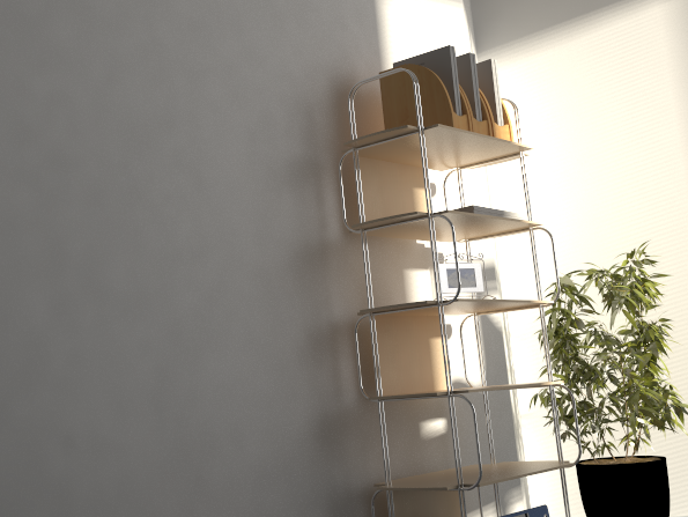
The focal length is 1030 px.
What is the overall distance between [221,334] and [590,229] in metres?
2.40

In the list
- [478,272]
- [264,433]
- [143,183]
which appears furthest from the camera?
[478,272]

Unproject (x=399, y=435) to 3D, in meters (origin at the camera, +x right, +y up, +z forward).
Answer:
(0.17, -0.55, 3.27)

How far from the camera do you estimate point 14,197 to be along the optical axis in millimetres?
2254

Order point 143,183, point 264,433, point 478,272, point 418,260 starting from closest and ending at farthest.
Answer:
point 143,183
point 264,433
point 478,272
point 418,260

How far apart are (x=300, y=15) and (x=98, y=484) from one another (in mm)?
1599

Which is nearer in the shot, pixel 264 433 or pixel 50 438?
pixel 50 438

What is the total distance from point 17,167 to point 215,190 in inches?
25.0

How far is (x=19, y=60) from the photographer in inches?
91.2

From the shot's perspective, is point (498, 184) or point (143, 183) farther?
point (498, 184)

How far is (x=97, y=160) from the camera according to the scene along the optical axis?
2.46 m

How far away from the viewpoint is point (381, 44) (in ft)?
11.6

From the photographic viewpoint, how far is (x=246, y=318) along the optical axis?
279 cm

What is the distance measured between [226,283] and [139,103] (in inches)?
21.1

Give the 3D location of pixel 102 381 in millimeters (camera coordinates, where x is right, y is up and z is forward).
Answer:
(-566, -288, 2376)

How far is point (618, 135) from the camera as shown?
4.64m

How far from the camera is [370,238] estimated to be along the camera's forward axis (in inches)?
130

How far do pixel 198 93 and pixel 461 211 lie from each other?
886mm

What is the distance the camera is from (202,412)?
2.62 metres

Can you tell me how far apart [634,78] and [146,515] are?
3170 mm

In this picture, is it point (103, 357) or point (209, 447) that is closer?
point (103, 357)

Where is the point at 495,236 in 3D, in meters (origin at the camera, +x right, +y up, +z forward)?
(0.50, 0.07, 3.44)

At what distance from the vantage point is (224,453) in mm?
2656
